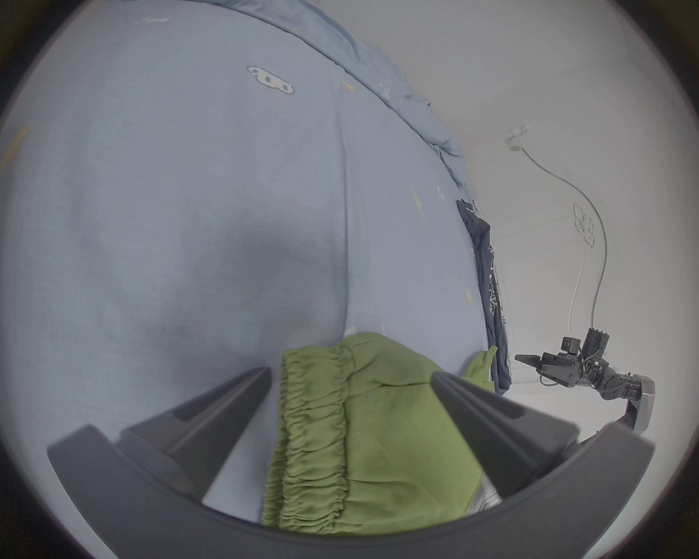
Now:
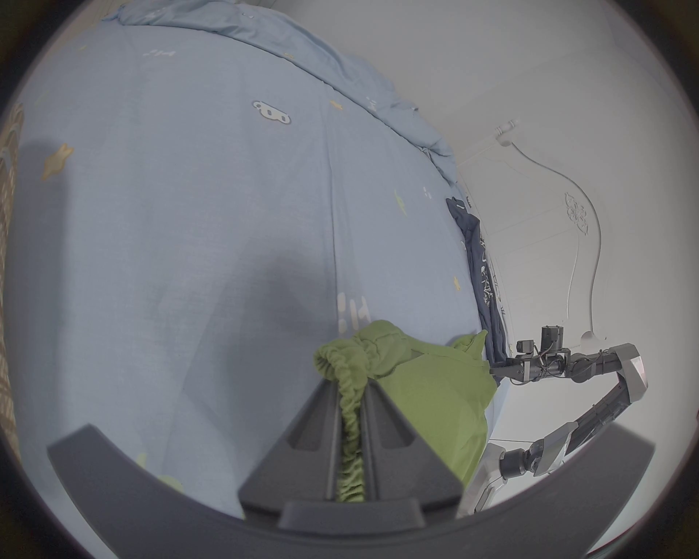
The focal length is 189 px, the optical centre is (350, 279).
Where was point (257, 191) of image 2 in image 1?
[238, 173]
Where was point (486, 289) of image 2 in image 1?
[491, 298]
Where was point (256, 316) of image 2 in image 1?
[229, 375]
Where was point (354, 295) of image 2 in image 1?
[370, 326]
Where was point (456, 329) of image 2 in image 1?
[468, 347]
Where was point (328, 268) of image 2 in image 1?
[338, 290]
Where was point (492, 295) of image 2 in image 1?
[497, 304]
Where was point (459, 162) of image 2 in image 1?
[466, 163]
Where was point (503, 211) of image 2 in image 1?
[509, 217]
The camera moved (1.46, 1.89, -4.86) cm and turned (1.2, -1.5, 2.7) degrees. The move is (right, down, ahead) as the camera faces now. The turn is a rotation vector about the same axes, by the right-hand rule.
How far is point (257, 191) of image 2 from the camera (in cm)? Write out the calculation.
Match in image 1: (238, 173)
Lens distortion: too large to triangulate
Depth by eye ≈ 13.6 cm
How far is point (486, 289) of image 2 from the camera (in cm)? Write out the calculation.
Match in image 1: (491, 298)
Lens distortion: too large to triangulate
Depth by eye ≈ 59.9 cm
